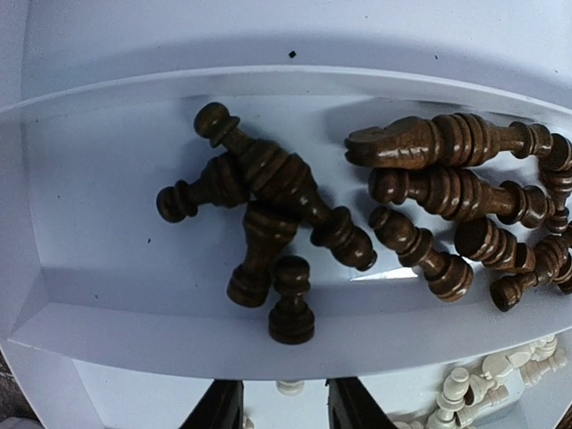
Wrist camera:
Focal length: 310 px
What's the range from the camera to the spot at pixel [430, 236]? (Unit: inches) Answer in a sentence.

The camera sees the spot at pixel [430, 236] at a depth of 3.6 inches.

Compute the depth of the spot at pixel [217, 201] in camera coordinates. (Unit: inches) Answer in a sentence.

The depth at the spot at pixel [217, 201] is 3.4 inches.

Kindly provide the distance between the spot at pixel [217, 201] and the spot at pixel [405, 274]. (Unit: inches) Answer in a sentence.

Between the spot at pixel [217, 201] and the spot at pixel [405, 274], the distance is 2.7 inches.

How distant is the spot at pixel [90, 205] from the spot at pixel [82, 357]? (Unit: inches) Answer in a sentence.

A straight line from the spot at pixel [82, 357] to the spot at pixel [90, 205] would be 2.1 inches long.

